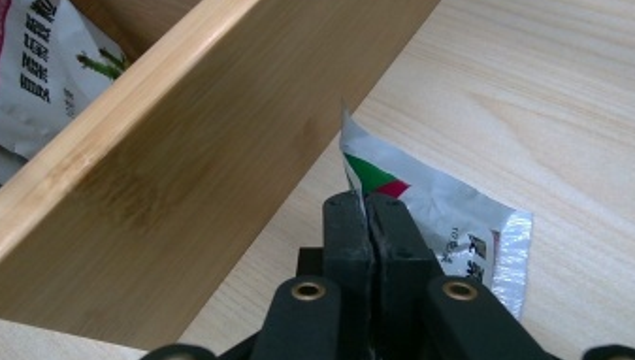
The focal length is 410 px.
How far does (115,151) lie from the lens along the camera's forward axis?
80 mm

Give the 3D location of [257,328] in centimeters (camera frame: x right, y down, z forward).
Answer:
(-1.9, 4.8, 13.0)

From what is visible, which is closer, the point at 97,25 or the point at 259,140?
the point at 259,140

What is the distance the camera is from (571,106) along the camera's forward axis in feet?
0.506

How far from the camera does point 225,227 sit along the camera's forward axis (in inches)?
4.91

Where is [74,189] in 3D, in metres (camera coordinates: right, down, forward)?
(-0.045, 0.002, 0.076)

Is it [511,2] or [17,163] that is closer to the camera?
[17,163]

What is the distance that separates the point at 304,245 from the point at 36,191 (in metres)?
0.084

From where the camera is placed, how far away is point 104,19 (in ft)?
0.479

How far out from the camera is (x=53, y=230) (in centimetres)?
7.6

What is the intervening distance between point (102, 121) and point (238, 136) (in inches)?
1.40

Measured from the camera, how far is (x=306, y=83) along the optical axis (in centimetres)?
12.6

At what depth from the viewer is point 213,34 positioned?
8.9cm

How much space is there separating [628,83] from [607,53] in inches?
0.65

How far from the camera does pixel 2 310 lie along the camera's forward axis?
0.243ft

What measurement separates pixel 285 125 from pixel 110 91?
0.053 m

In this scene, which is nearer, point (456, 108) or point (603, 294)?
point (603, 294)

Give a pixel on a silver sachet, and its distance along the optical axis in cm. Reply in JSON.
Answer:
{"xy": [455, 227], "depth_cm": 11.7}
